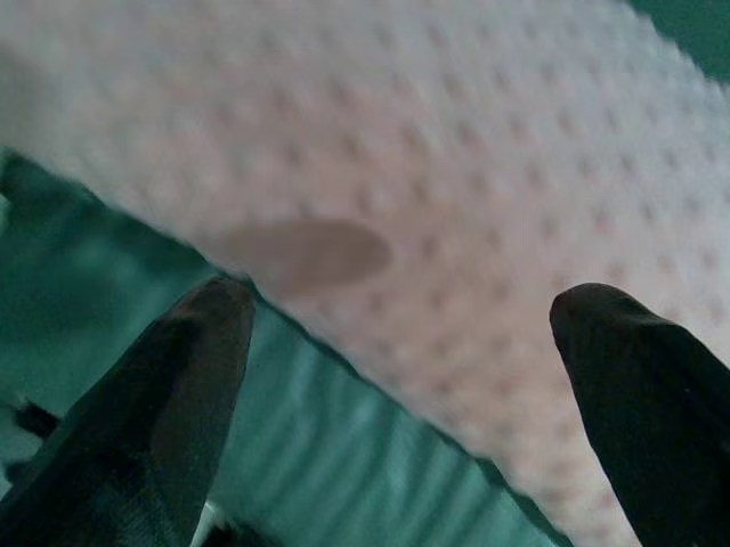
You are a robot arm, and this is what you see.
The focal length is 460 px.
So how far away from us is pixel column 440, row 503 in this picture?
A) 20.2 cm
B) 43.2 cm
C) 92.4 cm
-> A
Given pixel column 610, row 407 and pixel column 711, row 474, return the one closer to the camera.
A) pixel column 711, row 474
B) pixel column 610, row 407
-> A
Depth check: which is nearer the camera, pixel column 658, row 402 or pixel column 387, row 250?
A) pixel column 387, row 250
B) pixel column 658, row 402
-> B
How far away from the viewer does pixel column 435, row 369 sit?
A) 8.6 cm
B) 17.6 cm
-> B
